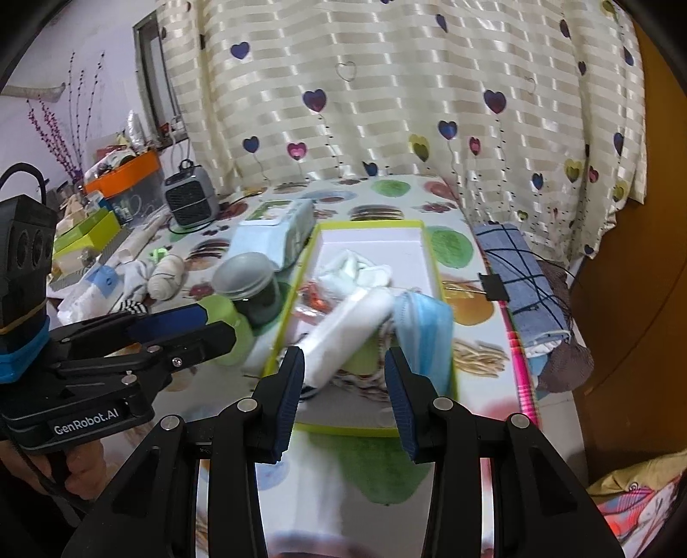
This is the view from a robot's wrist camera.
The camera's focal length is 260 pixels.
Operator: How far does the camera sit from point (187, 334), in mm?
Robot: 117 mm
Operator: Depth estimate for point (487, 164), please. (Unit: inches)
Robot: 22.2 in
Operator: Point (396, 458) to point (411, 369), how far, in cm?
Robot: 7.3 cm
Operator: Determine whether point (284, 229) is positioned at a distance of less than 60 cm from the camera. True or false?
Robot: True
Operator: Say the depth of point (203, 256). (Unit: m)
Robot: 0.425 m
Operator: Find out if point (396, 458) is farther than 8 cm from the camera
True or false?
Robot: True
